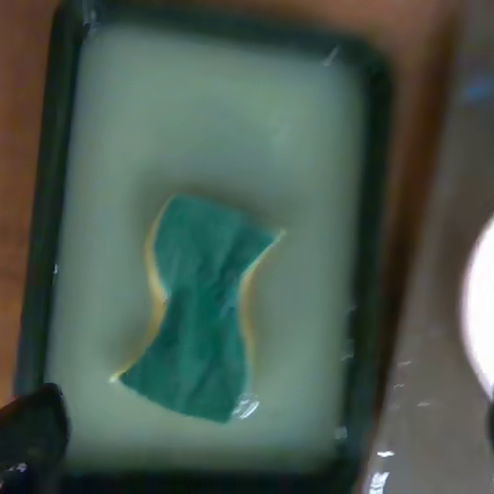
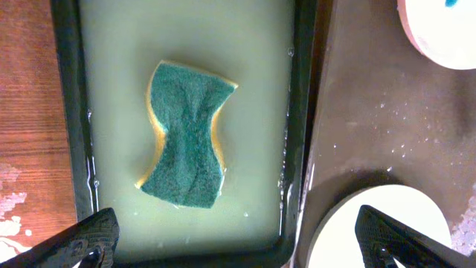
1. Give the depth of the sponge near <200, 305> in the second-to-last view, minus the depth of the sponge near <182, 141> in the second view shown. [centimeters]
4.4 centimetres
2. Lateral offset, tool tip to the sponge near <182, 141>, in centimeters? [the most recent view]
Left by 4.6 centimetres
